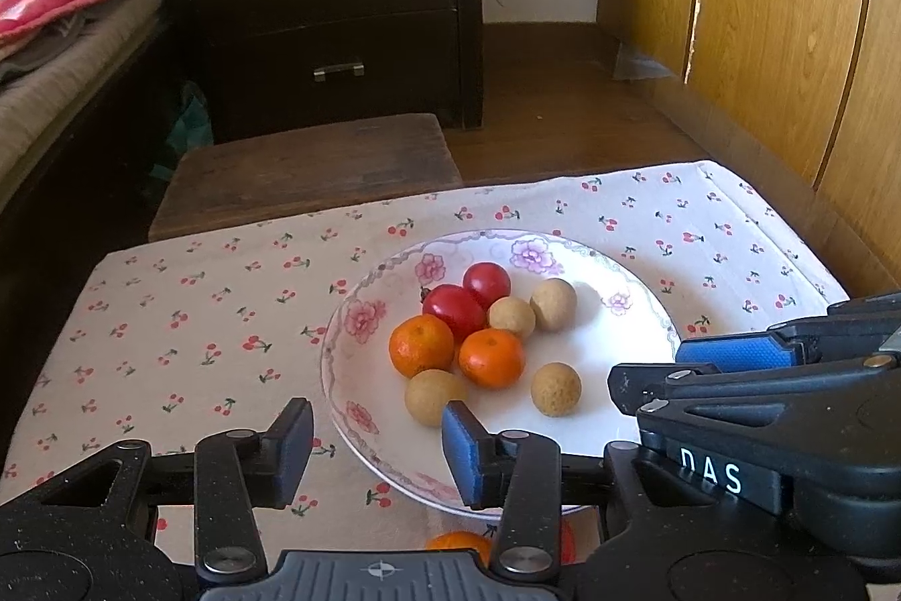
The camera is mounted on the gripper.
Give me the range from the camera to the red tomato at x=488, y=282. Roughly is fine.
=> Looks like 28 centimeters.
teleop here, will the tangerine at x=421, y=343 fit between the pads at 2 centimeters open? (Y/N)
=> N
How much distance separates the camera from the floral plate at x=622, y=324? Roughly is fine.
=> Roughly 26 centimeters from the viewpoint.
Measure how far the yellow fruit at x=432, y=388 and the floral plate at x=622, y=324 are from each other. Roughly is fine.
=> My estimate is 12 centimeters.
